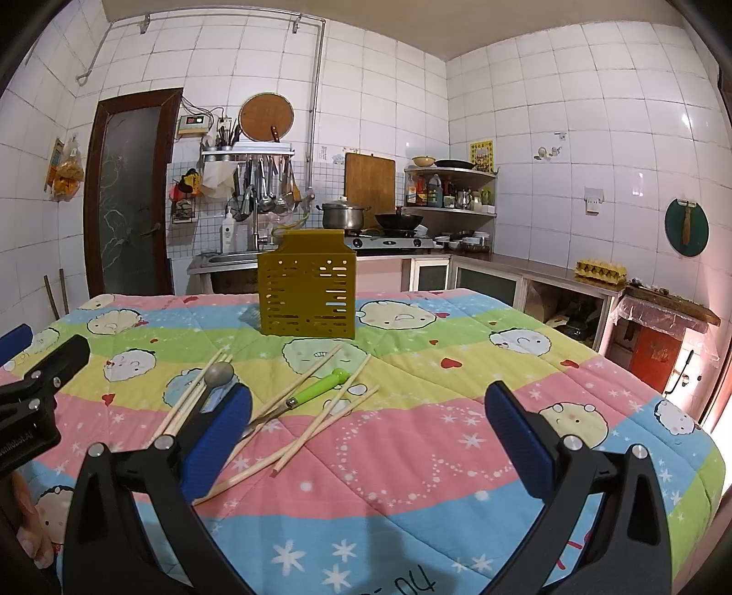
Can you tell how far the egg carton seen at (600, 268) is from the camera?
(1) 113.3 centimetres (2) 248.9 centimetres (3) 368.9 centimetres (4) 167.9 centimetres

1

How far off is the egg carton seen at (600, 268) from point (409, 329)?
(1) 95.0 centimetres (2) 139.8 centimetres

2

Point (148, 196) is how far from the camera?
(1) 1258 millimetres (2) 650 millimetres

1

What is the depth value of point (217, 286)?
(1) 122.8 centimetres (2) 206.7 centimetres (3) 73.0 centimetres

1

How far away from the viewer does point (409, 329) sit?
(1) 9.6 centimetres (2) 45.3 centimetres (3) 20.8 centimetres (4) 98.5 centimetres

2

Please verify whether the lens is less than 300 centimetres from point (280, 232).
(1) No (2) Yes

2

